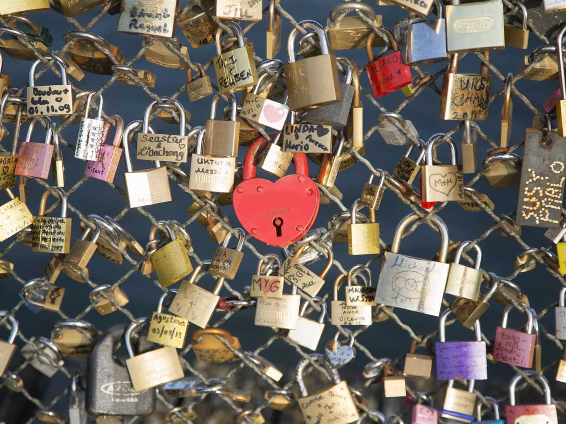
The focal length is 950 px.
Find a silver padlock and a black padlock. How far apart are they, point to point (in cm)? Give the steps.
Silver padlock: at (338, 107), depth ~ 76.9 cm
Black padlock: at (113, 380), depth ~ 87.2 cm
Difference in the image plane ~ 31.3 cm
Depth difference = 87.2 - 76.9 = 10.3 cm
Straight-line distance = sqrt(difference in the image plane**2 + depth difference**2) = sqrt(31.3**2 + 10.3**2) = 33.0 cm
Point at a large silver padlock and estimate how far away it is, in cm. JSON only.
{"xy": [414, 274], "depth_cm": 80.7}
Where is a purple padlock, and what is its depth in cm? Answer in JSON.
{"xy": [460, 355], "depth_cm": 84.7}
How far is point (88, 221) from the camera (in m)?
0.85
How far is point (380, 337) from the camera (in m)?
1.07
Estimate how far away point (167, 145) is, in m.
0.80
